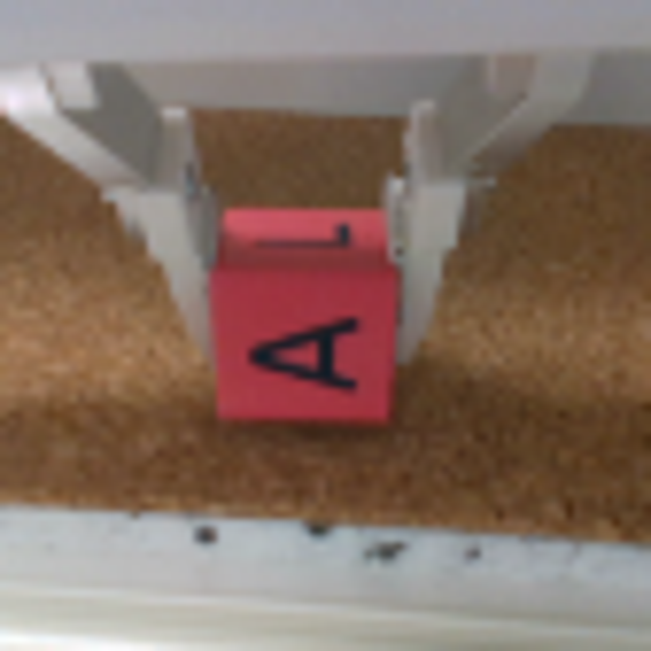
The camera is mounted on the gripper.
farthest of the spot at pixel (259, 585) and the spot at pixel (608, 236) = The spot at pixel (608, 236).
nearer of the spot at pixel (213, 554) and the spot at pixel (27, 189) = The spot at pixel (213, 554).
range the spot at pixel (65, 546) to the spot at pixel (259, 585) = 38 millimetres.
Distance (the spot at pixel (27, 189), the spot at pixel (213, 554)) = 187 millimetres.
the spot at pixel (445, 623) depth (from camera) = 143 millimetres.
the spot at pixel (337, 499) distance to camera = 153 millimetres.
